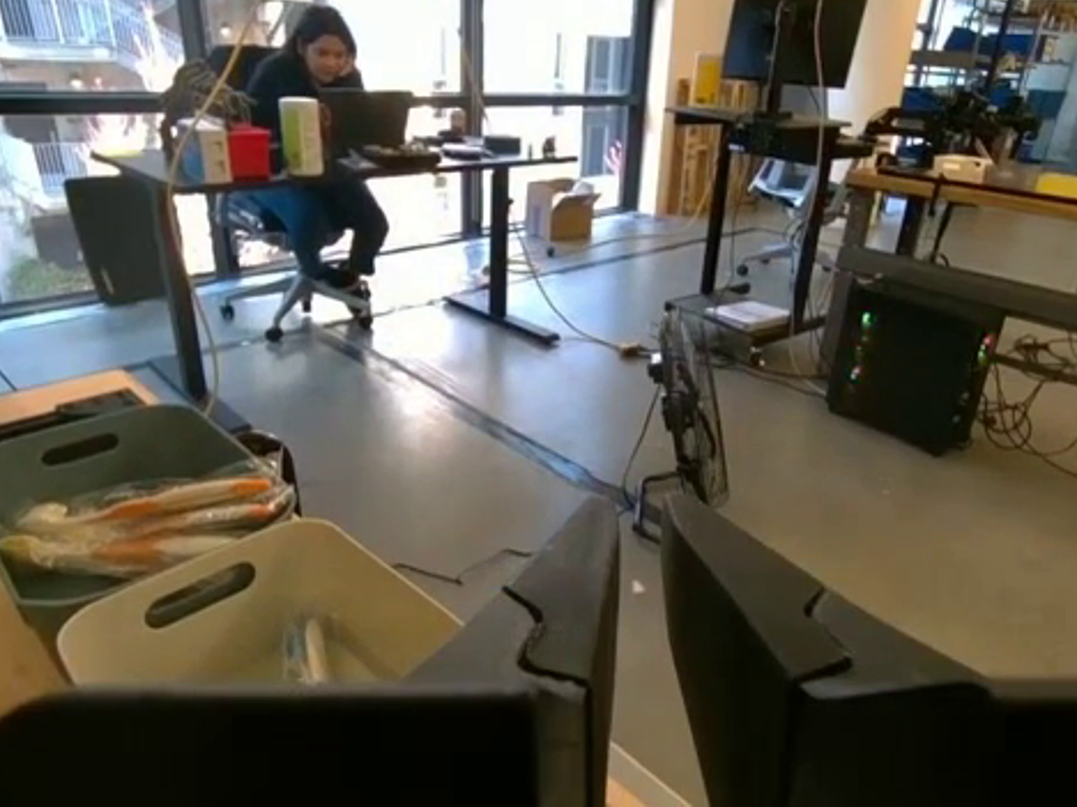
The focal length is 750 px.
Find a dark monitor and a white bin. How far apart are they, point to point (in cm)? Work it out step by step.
Dark monitor: at (751, 58), depth ≈ 295.0 cm
White bin: at (187, 626), depth ≈ 38.3 cm
Difference across the image ≈ 170.2 cm
Depth difference = 295.0 − 38.3 = 256.7 cm
Straight-line distance = √(difference across the image² + depth difference²) = √(170.2² + 256.7²) = 308.0 cm
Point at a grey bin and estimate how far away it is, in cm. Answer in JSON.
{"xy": [146, 442], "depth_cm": 53.5}
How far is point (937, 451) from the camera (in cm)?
255.0
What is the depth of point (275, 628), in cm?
41.7
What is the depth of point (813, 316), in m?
3.392
